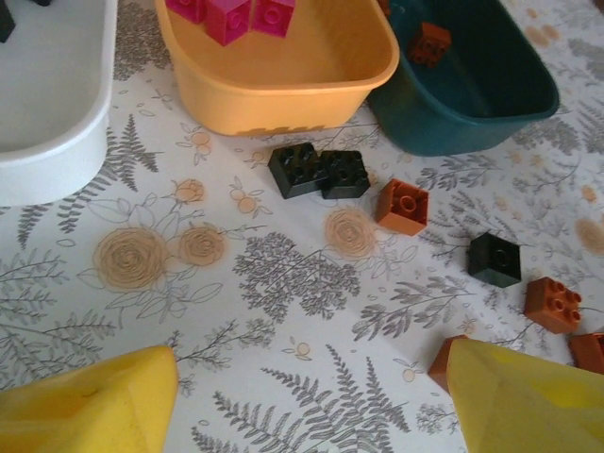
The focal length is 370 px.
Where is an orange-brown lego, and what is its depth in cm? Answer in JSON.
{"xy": [550, 306], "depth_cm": 27.3}
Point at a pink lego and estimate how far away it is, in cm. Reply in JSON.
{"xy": [227, 19], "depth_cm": 28.7}
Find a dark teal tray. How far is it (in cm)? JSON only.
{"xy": [489, 87], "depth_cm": 37.4}
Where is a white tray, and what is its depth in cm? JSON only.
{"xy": [58, 54], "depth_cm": 25.5}
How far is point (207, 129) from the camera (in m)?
0.270
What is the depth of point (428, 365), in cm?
24.6
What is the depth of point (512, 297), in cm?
29.3
